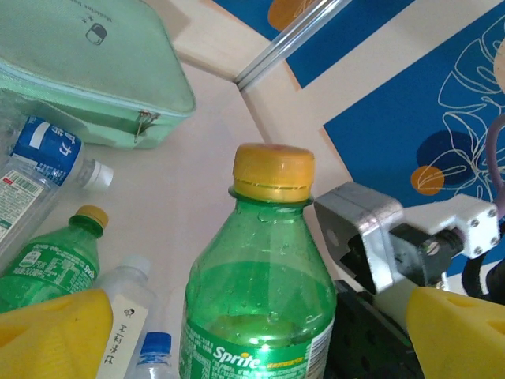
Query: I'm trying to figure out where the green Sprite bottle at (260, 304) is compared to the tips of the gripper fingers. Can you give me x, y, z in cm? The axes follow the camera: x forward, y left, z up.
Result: (1.5, -0.1, -0.6)
